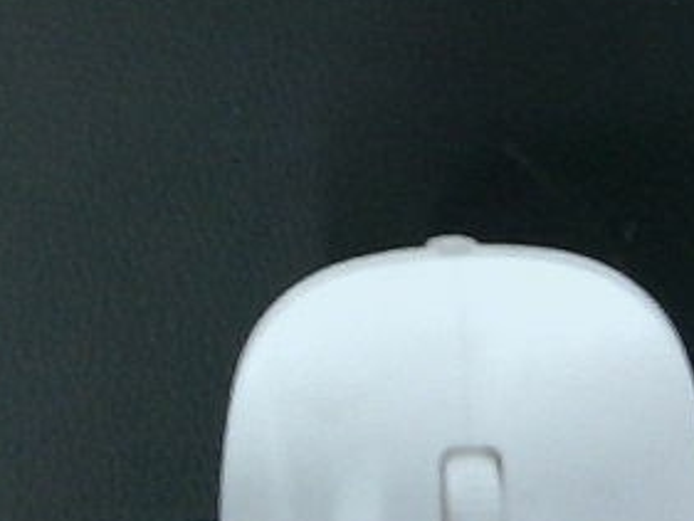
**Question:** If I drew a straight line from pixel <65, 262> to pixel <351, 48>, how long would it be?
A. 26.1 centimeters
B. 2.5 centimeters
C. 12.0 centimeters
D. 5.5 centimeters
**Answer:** D. 5.5 centimeters

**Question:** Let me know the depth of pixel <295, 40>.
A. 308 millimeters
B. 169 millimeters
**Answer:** B. 169 millimeters

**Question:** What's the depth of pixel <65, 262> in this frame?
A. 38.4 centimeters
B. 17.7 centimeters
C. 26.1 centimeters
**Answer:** B. 17.7 centimeters

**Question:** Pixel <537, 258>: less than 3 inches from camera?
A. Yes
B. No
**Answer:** B. No

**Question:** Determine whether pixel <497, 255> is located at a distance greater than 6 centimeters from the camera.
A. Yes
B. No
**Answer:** A. Yes

